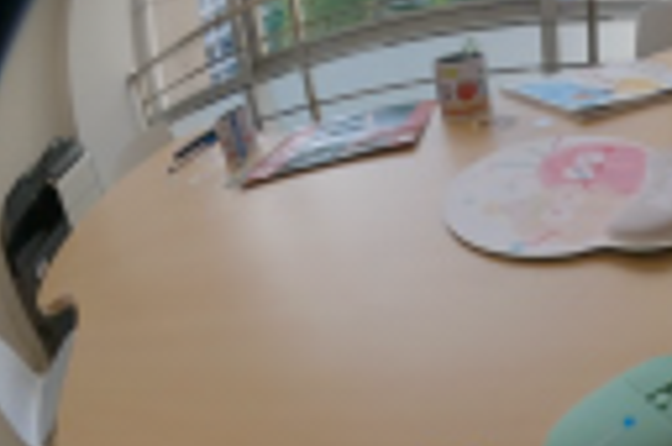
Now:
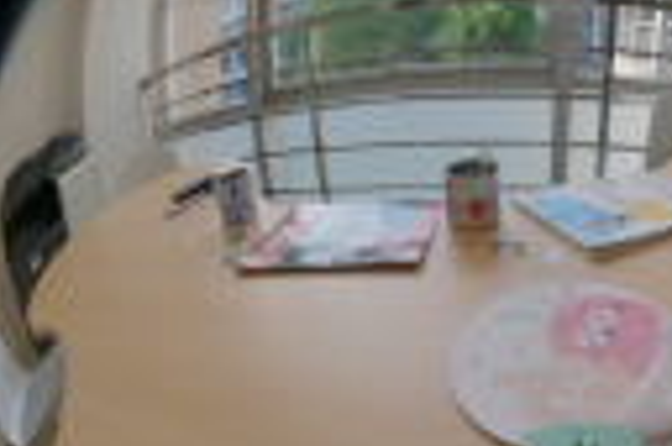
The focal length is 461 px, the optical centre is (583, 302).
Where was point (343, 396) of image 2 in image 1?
[342, 246]
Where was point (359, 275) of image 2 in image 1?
[358, 162]
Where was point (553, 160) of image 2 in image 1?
hidden
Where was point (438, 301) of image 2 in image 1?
[432, 166]
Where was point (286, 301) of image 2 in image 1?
[288, 194]
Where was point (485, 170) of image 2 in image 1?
[471, 56]
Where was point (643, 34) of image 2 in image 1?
out of view
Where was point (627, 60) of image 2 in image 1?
out of view
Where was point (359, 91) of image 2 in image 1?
[347, 44]
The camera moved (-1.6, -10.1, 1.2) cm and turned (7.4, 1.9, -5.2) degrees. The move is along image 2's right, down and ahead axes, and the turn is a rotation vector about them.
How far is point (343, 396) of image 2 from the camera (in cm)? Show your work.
Same point in image 1: (342, 246)
Lens distortion: too large to triangulate
Depth ≈ 34.6 cm
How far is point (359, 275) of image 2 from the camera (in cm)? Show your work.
Same point in image 1: (358, 162)
Lens distortion: too large to triangulate
Depth ≈ 49.9 cm
